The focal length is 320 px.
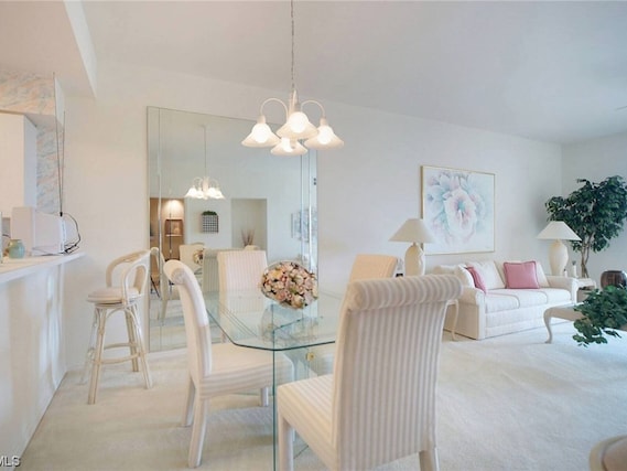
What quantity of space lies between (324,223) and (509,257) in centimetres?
362

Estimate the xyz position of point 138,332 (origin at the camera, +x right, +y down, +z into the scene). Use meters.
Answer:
(-1.37, 0.75, 2.44)

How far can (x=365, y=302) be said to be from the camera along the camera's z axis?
39.7 inches

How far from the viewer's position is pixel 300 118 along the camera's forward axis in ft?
6.24

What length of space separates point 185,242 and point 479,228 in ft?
14.4

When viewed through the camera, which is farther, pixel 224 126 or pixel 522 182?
pixel 522 182

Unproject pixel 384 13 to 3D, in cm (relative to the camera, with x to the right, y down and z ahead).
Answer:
(50, -157, 230)

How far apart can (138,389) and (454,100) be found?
4430mm

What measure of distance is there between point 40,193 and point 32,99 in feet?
2.45

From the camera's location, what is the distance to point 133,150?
2940 mm

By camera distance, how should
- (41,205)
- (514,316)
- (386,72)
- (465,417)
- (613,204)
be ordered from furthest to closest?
(613,204)
(514,316)
(386,72)
(41,205)
(465,417)

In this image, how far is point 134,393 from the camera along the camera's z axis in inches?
92.5

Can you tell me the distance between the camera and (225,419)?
2069mm

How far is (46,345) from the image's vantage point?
2.15 m

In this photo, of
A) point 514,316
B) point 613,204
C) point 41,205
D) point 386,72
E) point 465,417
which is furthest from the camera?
point 613,204

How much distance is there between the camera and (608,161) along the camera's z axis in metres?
5.48

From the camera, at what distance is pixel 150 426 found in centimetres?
195

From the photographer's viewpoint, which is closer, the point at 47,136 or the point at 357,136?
the point at 47,136

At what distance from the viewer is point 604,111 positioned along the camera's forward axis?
4.44 m

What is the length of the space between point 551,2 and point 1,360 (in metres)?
3.92

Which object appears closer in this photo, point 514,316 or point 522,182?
point 514,316

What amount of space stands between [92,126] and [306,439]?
120 inches

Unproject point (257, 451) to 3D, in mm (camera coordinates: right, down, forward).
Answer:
(-313, 1195, 1763)
